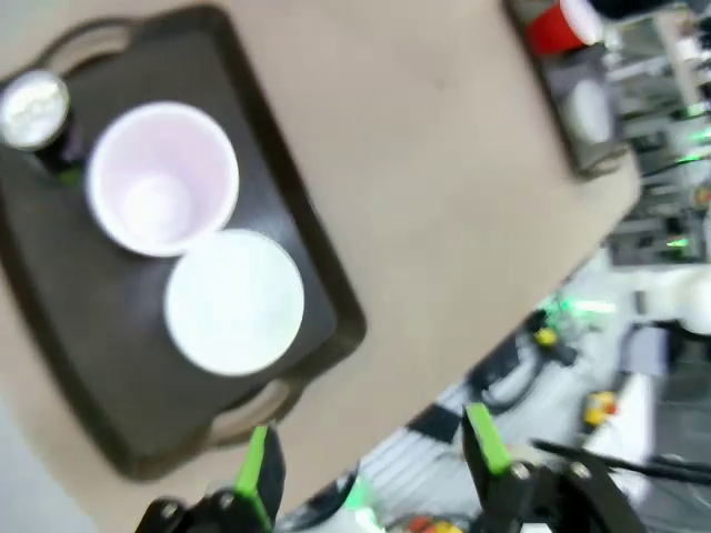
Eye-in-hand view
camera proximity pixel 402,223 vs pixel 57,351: Pixel 57,351.
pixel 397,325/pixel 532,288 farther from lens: Pixel 532,288.
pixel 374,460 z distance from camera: 63 centimetres.
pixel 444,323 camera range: 49 centimetres.
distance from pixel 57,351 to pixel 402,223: 39 centimetres.
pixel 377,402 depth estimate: 45 centimetres.
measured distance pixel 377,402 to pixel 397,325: 9 centimetres.
